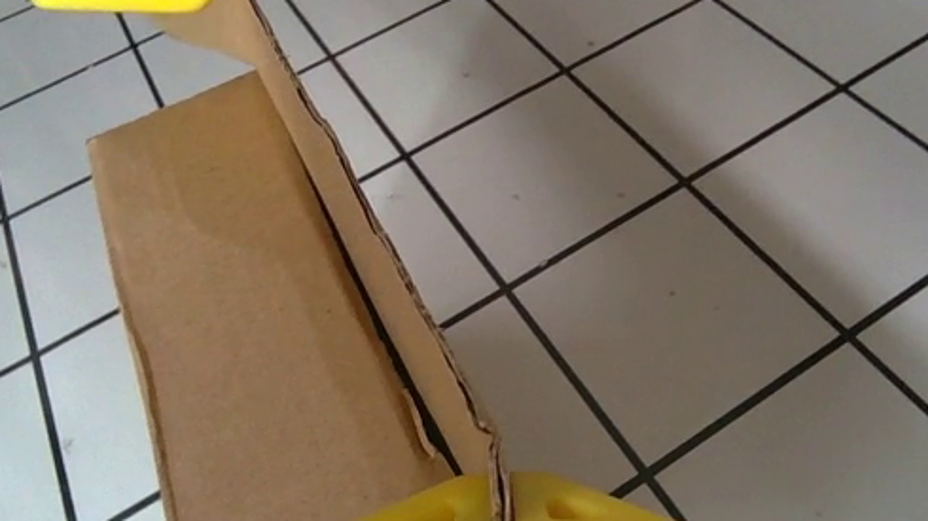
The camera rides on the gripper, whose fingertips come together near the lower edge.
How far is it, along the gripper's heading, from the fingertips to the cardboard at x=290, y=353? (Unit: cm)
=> 4.7 centimetres
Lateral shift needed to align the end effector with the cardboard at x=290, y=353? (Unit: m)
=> left by 0.039 metres
